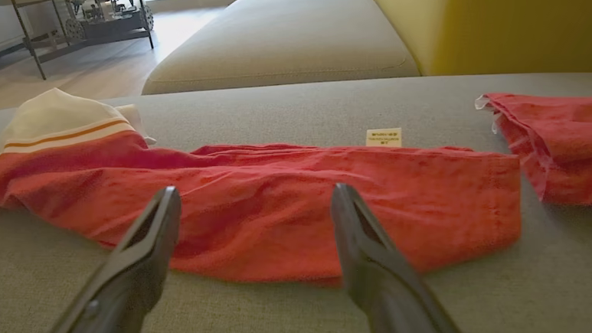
Estimate the distance between the camera and pixel (417, 221).
about 23.0 cm

Estimate the distance between the camera and pixel (294, 58).
about 73.1 cm

Estimate the distance between the camera and pixel (233, 60).
about 74.5 cm

Estimate the distance between the camera and pixel (161, 142).
about 37.5 cm

Estimate the distance between the camera and pixel (527, 278).
about 22.9 cm

